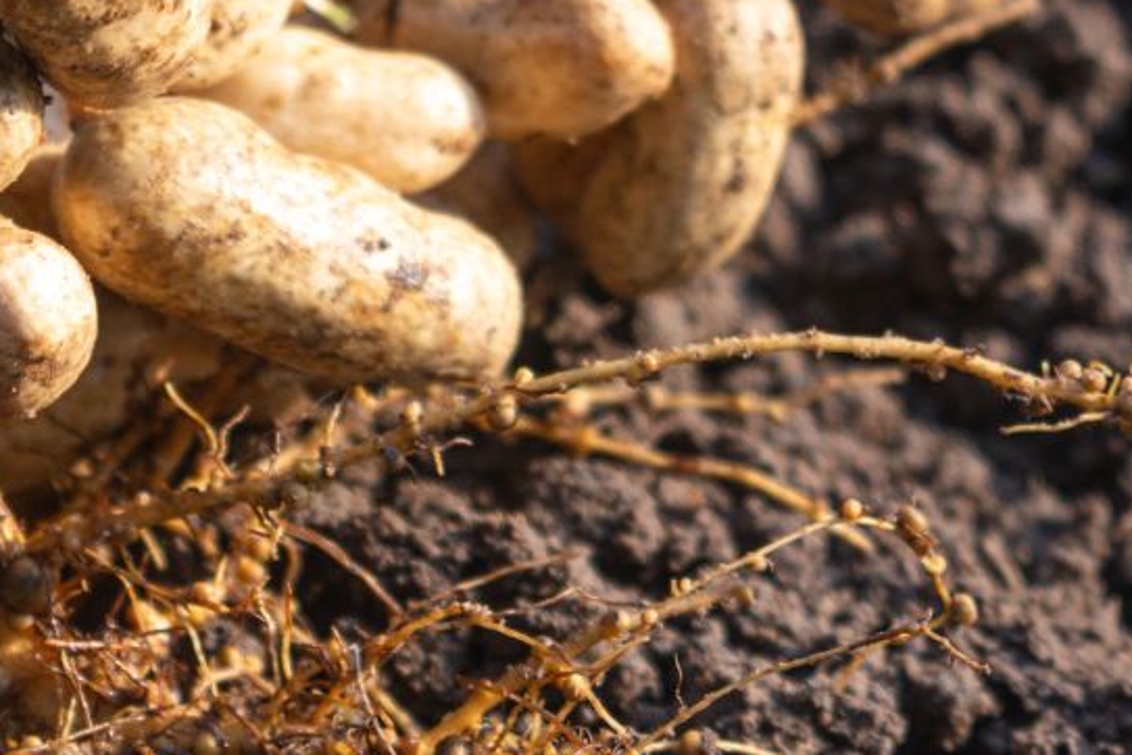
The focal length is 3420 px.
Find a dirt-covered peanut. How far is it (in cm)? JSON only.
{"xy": [280, 247], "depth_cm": 27.3}
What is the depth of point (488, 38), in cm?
30.0
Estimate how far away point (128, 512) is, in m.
0.279
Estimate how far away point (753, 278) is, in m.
0.342
